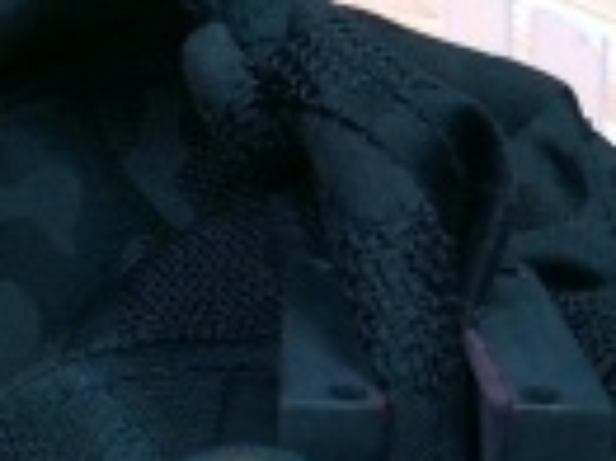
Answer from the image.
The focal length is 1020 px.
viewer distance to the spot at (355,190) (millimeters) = 97
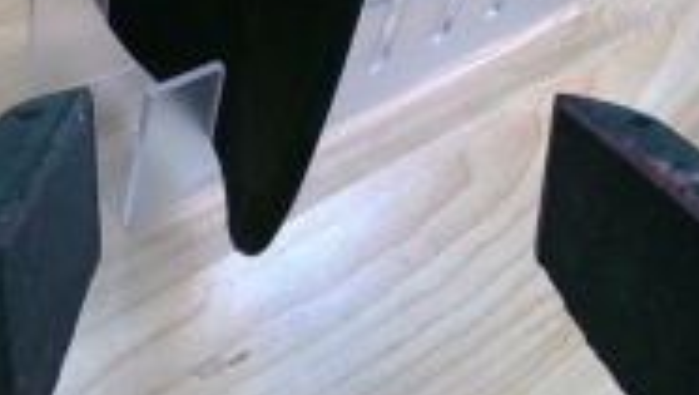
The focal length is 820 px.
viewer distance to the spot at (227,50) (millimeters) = 235
